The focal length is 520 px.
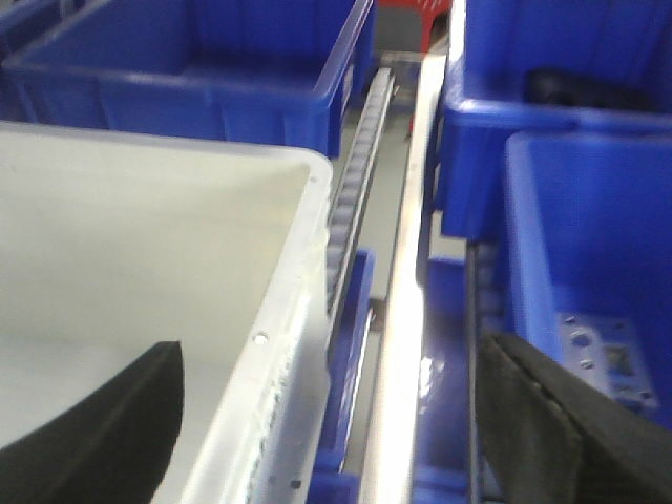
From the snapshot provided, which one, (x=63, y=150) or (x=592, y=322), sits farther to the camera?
(x=592, y=322)

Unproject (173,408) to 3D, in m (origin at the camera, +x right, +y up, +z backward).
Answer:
(-0.030, -0.033, -0.097)

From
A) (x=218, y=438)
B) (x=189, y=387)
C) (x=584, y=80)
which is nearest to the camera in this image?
(x=218, y=438)

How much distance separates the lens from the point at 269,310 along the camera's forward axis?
0.24m

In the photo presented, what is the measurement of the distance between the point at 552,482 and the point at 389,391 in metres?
0.36

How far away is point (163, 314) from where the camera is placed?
438 mm

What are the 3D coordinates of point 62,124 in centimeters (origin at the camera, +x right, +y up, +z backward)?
(-30.3, 12.2, -57.6)

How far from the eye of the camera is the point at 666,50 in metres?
0.80

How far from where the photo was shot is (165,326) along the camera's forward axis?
44.9cm

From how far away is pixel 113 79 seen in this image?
52.8 centimetres

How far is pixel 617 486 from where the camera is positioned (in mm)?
67

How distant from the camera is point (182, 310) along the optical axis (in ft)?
1.41

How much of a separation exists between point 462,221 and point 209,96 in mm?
307

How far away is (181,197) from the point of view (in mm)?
354

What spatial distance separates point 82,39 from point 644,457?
72.7 cm

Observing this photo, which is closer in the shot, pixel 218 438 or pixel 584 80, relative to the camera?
pixel 218 438

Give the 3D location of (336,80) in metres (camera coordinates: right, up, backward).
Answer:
(0.001, 0.164, -0.550)

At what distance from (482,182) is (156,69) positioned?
554mm

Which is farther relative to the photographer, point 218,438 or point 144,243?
point 144,243

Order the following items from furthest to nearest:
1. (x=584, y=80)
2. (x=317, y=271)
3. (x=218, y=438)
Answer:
(x=584, y=80) → (x=317, y=271) → (x=218, y=438)

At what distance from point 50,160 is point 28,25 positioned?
1.440 feet

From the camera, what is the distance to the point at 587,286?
1.814 feet

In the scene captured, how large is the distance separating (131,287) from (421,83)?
621mm
